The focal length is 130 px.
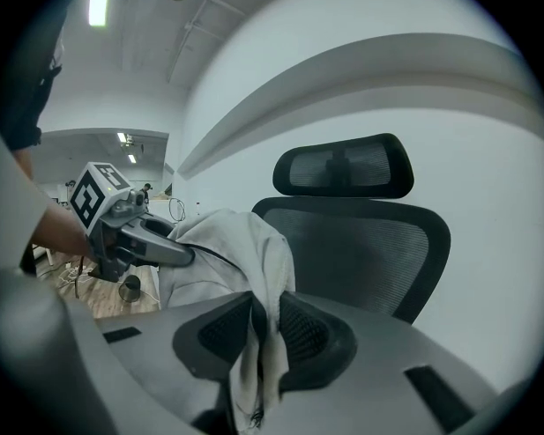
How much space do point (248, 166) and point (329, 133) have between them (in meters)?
0.44

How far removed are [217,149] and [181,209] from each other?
26.82 inches

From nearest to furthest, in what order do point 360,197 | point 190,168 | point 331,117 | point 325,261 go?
point 360,197 < point 325,261 < point 331,117 < point 190,168

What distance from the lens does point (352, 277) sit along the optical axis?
0.27 meters

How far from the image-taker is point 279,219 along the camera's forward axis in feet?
1.39

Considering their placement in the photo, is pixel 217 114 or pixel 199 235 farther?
pixel 217 114

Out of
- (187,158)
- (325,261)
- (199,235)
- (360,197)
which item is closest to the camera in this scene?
(199,235)

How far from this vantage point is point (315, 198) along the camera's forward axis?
1.169 feet

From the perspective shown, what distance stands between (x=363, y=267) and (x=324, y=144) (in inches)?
13.90

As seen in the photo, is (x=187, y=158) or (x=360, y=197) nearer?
(x=360, y=197)

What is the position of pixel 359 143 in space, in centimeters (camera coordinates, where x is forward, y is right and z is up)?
(28.5, 22.5, 19.4)

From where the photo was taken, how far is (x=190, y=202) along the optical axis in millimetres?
1416

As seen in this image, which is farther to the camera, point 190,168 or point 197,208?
point 190,168

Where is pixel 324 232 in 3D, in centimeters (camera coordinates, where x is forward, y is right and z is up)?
(33.2, 13.5, -4.0)

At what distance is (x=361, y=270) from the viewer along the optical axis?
0.856 feet

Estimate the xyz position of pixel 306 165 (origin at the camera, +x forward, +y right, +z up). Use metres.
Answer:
(0.377, 0.102, 0.154)

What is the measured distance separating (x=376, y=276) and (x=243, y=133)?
0.90m

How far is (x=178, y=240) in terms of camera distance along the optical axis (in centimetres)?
14.6

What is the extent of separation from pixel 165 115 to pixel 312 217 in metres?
2.44

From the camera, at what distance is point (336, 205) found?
31.6 cm

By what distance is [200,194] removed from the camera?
119.3cm

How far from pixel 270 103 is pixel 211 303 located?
2.347 feet

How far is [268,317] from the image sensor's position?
0.10m
